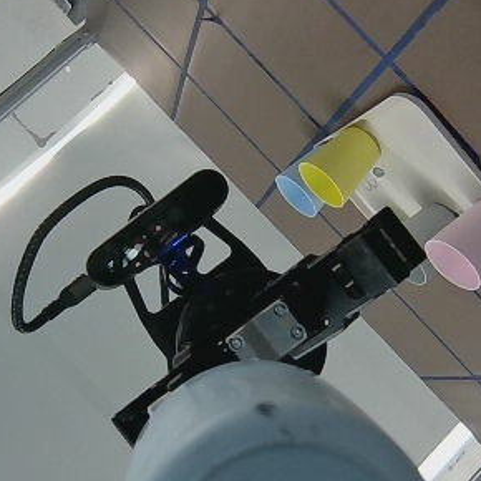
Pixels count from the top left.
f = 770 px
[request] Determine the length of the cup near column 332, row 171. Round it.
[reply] 10 cm
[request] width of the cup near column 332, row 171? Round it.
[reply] 7 cm
